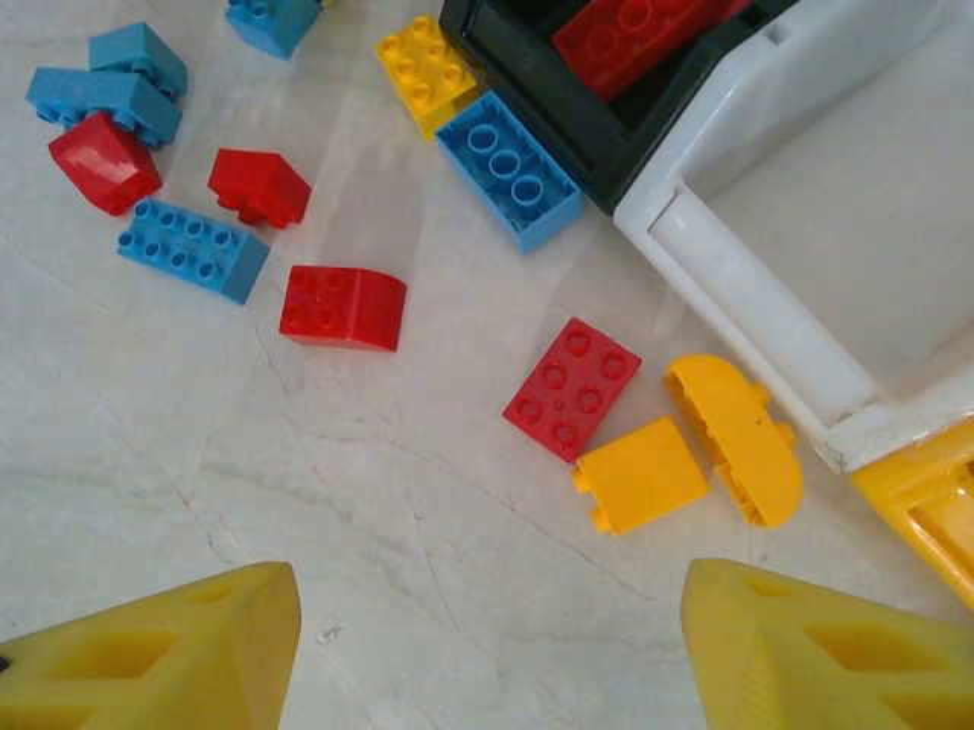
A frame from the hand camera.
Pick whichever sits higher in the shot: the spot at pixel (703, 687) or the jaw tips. the jaw tips
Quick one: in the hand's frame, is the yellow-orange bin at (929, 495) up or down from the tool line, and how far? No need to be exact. 4 cm down
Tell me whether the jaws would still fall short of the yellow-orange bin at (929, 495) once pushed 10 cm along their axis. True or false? false
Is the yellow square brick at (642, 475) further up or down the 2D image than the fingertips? up
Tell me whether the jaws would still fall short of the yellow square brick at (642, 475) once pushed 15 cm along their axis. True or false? false
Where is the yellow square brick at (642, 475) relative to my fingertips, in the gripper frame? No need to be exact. 6 cm right; 6 cm down; 11 cm forward
